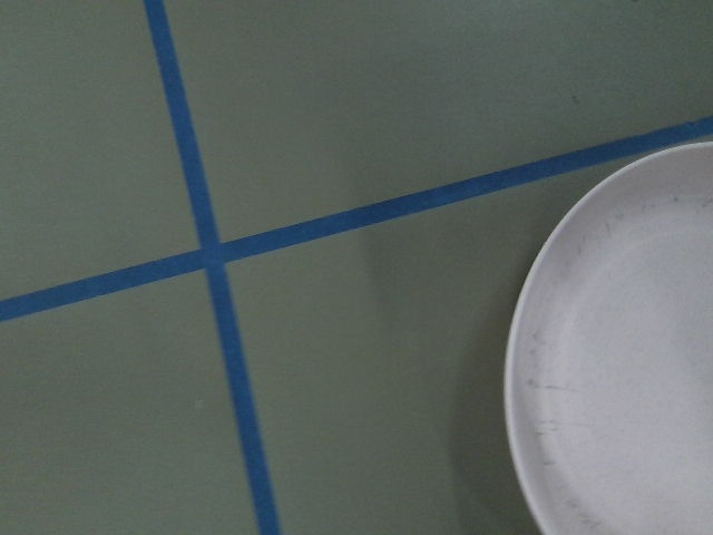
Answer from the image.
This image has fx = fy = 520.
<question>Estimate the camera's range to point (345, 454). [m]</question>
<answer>Around 0.250 metres.</answer>
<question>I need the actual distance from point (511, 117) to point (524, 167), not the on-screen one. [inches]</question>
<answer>Around 1.1 inches.</answer>
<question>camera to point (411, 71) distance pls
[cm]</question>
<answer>Around 27.5 centimetres.</answer>
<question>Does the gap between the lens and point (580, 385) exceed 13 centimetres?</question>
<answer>Yes.</answer>
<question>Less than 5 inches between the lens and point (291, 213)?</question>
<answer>No.</answer>
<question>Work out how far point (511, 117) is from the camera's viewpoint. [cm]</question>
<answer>Around 27.5 centimetres.</answer>
